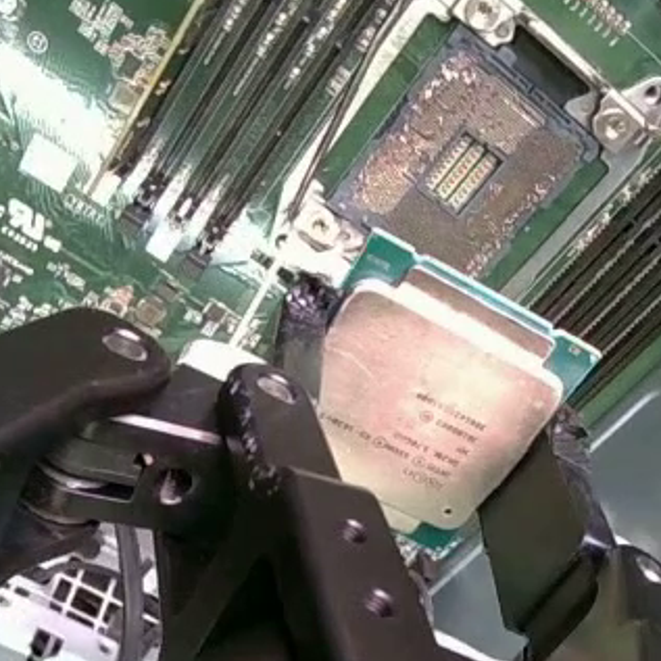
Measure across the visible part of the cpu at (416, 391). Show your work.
Physical size ≈ 4.2 cm
Edge pixels: (324, 338), (525, 454)
Size in pixels = √((525 - 324)² + (454 - 338)²) = 232 px
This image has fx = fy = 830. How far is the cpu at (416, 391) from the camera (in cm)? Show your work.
Distance = focal length × physical size / size in pixels = 830 × 4.2 / 232 = 15.0 cm
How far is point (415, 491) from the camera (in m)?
0.15
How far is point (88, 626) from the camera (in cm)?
24.2
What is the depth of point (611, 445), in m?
0.27
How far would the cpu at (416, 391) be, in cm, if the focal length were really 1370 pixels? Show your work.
Distance = focal length × physical size / size in pixels = 1370 × 4.2 / 232 = 24.8 cm
